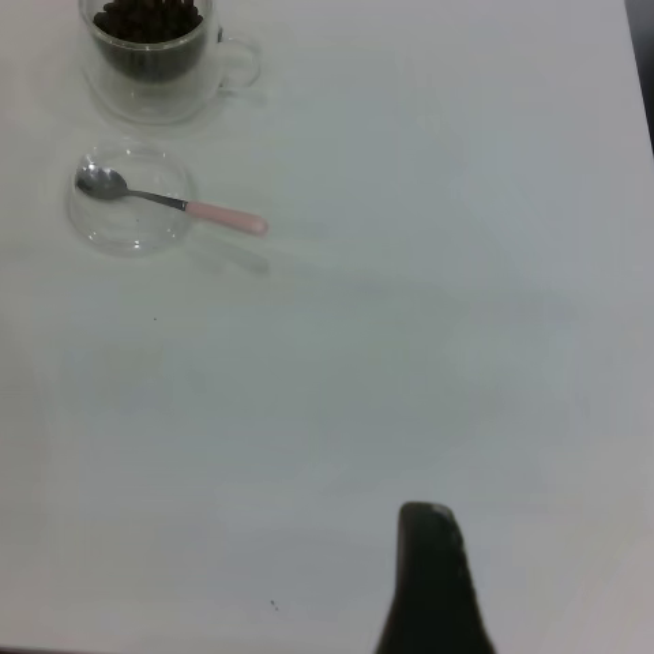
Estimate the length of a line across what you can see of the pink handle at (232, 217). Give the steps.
True span: about 5.7 cm
Endpoints: (186, 204), (267, 228)
Apparent span = sqrt((267 - 186)^2 + (228 - 204)^2) = 84 px
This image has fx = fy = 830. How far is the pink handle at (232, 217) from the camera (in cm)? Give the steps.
Distance = focal length * true span / apparent span = 830 * 5.7 / 84 = 56.3 cm
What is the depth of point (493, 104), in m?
0.617
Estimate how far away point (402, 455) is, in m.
0.484
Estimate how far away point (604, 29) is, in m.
0.660
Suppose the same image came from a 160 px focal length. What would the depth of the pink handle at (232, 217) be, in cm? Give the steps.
Distance = focal length * true span / apparent span = 160 * 5.7 / 84 = 10.9 cm
